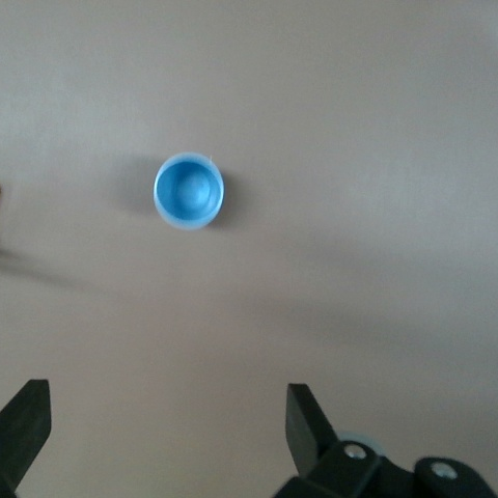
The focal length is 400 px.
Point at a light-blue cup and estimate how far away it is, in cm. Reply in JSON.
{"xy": [189, 182], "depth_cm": 53.8}
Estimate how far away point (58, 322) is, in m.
0.592
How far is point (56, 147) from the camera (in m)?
0.551
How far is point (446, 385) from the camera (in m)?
0.591
